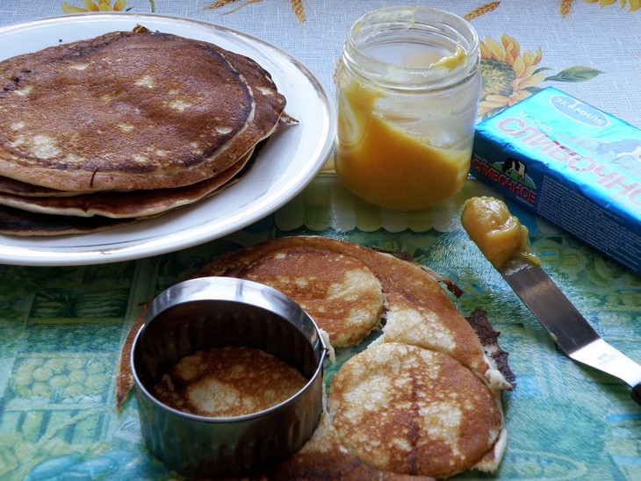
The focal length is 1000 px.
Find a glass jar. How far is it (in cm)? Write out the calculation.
Position in the image: (406, 107)
Opposite edges: (396, 209), (417, 7)
Apparent span = sqrt((417 - 396)^2 + (209 - 7)^2) = 203 px
Physical span: about 9.9 cm
Depth = focal length * physical span / apparent span = 1000 * 9.9 / 203 = 48.8 cm
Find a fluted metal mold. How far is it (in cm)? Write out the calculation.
Position in the image: (216, 328)
Opposite edges: (225, 277), (226, 476)
Apparent span = sqrt((226 - 225)^2 + (476 - 277)^2) = 199 px
Physical span: about 7.9 cm
Depth = focal length * physical span / apparent span = 1000 * 7.9 / 199 = 39.7 cm
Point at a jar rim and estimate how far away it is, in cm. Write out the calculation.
Position in the image: (422, 32)
Opposite edges: (345, 41), (478, 50)
Apparent span = sqrt((478 - 345)^2 + (50 - 41)^2) = 133 px
Physical span: about 6.6 cm
Depth = focal length * physical span / apparent span = 1000 * 6.6 / 133 = 49.6 cm
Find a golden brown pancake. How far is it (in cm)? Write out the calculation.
Position in the image: (391, 373)
Opposite edges: (222, 257), (500, 454)
Apparent span = sqrt((500 - 222)^2 + (454 - 257)^2) = 341 px
Physical span: about 14.1 cm
Depth = focal length * physical span / apparent span = 1000 * 14.1 / 341 = 41.3 cm
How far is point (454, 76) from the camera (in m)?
0.466
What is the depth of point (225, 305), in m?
0.409
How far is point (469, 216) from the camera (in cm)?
47.4
